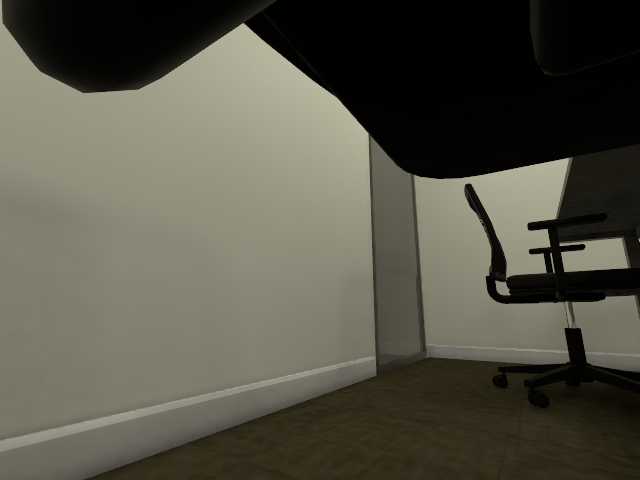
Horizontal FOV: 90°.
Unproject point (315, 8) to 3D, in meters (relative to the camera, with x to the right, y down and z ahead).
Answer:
(-0.002, -0.080, 0.111)

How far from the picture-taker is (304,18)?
11.5cm

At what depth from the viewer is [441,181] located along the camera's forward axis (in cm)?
287.1

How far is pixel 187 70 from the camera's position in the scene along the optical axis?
94.8 cm

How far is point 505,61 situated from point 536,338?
2.699m

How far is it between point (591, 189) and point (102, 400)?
1.501m

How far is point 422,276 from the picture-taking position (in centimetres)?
279.1

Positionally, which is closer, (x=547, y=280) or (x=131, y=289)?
(x=131, y=289)

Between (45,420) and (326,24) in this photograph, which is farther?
(45,420)

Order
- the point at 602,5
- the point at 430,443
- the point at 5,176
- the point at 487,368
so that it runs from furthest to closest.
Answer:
the point at 487,368 > the point at 430,443 > the point at 5,176 > the point at 602,5

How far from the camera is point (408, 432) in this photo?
2.869 feet

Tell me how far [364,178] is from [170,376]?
1.535 meters

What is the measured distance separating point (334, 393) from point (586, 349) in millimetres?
1876

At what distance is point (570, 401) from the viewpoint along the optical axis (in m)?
1.222

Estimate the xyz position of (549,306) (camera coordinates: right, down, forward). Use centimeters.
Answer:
(162.5, 47.1, 226.6)

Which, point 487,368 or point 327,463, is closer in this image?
point 327,463

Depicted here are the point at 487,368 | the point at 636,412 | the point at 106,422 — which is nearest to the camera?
the point at 106,422

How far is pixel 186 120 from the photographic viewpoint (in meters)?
0.923

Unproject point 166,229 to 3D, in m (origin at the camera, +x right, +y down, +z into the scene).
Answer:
(-0.398, -0.027, 0.829)

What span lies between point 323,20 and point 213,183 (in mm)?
927

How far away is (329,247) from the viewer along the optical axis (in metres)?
1.519

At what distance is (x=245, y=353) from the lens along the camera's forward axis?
1.002m

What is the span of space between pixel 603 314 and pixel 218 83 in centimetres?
263.4
